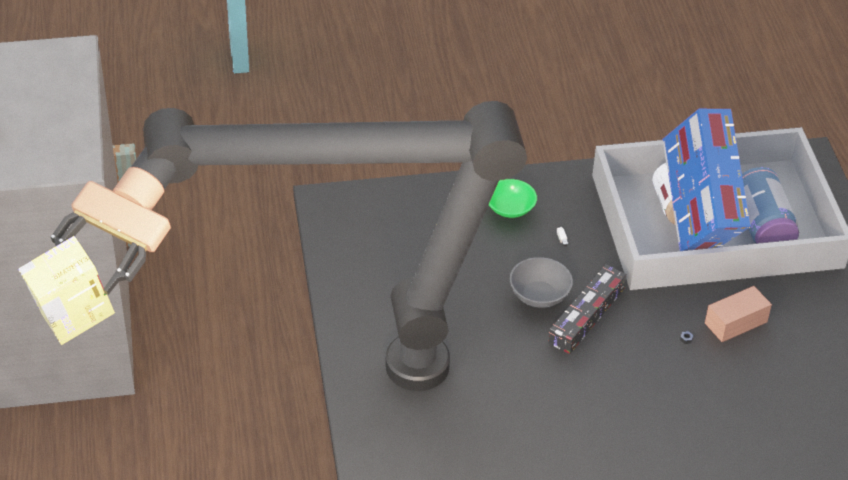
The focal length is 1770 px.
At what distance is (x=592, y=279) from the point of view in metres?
3.107

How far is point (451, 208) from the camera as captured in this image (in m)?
2.726

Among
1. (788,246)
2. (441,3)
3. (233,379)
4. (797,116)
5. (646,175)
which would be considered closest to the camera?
(788,246)

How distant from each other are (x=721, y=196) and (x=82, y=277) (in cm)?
110.8

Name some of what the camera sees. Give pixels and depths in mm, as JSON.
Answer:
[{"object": "block", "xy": [738, 313], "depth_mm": 3048}, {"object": "jar", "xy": [768, 207], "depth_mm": 3177}]

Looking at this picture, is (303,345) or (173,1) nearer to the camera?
(303,345)

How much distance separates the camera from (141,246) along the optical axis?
2.730 meters

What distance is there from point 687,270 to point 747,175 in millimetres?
242

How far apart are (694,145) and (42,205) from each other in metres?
1.392

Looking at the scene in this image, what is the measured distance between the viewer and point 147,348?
4.240m

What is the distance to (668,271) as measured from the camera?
3.125 m

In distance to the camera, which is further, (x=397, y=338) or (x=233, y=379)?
(x=233, y=379)

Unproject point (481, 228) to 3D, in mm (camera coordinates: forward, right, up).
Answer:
(3245, 106, 21)

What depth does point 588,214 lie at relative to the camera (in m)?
3.277

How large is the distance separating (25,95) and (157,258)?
2.443 ft

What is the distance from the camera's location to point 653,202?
129.90 inches

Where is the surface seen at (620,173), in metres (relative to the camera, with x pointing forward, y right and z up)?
(3.344, 0.372, 0.126)

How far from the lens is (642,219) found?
10.718ft
